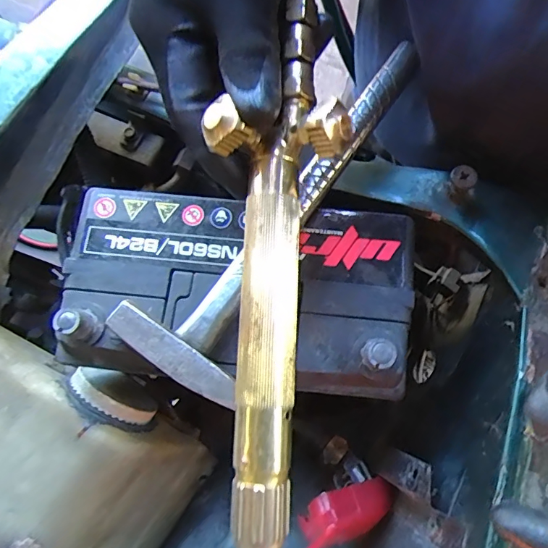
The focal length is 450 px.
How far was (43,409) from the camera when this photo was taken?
1.082ft

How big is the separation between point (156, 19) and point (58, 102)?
17.7cm

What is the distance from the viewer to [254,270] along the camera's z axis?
21.0cm

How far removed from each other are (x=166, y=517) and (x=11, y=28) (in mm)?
444

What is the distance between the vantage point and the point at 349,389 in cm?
28.8

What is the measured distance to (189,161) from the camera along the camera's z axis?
43.7cm

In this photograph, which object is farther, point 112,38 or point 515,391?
point 112,38

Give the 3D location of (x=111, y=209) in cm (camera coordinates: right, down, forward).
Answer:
(-11.2, -4.5, 31.3)

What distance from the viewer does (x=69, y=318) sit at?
27.6 centimetres

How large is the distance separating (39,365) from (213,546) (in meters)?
0.200

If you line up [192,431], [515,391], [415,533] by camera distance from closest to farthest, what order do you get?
1. [515,391]
2. [415,533]
3. [192,431]

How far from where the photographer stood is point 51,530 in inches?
12.41

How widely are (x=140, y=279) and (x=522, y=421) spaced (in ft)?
0.801

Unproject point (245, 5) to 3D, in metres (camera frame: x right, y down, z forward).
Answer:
(-0.013, -0.120, 0.197)

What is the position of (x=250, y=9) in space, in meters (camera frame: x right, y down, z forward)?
(-0.010, -0.118, 0.198)

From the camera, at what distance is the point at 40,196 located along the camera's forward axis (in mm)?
361

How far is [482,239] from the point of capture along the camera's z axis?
0.291 meters

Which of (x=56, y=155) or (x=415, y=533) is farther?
(x=56, y=155)

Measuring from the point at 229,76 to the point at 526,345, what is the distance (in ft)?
0.723

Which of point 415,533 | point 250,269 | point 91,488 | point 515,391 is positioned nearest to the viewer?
point 250,269

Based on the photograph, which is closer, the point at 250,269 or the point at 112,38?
the point at 250,269

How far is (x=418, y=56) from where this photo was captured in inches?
11.99

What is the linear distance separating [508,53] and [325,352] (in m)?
0.201
